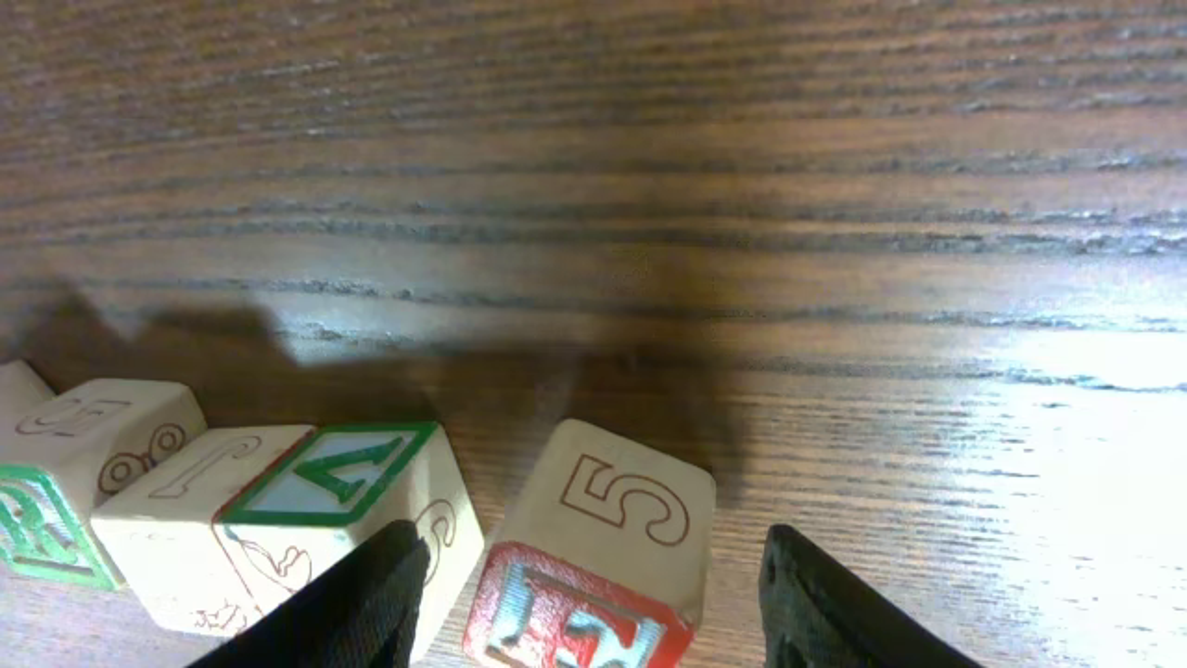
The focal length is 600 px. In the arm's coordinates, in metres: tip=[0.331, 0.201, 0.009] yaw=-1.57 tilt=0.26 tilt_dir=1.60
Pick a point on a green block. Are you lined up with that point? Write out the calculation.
Green block: at (47, 544)
Where the gripper would land: (587, 553)
Offset right in the picture ~ -0.108 m
Offset up in the picture ~ -0.017 m
Picture right, in the arm's axes = (cos(yaw), sin(yaw)) = (cos(-1.57), sin(-1.57)) = (0.001, -1.000)
Picture up, in the arm's axes = (-sin(yaw), cos(yaw)) = (1.000, 0.001)
Move = offset right * picture right + offset up * picture up = -0.108 * (0.001, -1.000) + (-0.017) * (1.000, 0.001) = (-0.017, 0.108) m
New position = tip + move = (0.331, 0.201) + (-0.017, 0.108) = (0.314, 0.309) m
Length of the move = sqrt((-0.017)**2 + 0.108**2) = 0.109 m
Lined up (within 0.02 m)? 0.109 >= 0.02, so no
